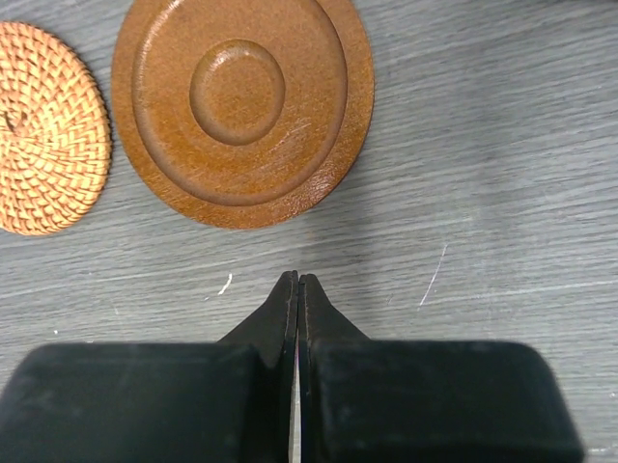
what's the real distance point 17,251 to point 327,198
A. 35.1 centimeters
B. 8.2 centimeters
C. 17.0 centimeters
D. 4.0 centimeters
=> C
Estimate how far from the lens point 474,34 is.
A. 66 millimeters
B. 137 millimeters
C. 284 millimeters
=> B
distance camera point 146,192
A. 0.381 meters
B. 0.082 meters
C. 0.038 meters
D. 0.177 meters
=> D
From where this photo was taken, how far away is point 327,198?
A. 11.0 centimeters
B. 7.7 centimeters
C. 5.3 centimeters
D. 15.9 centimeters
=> D
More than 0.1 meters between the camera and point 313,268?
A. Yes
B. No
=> A
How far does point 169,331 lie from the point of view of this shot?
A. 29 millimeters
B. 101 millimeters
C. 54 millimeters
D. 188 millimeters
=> D
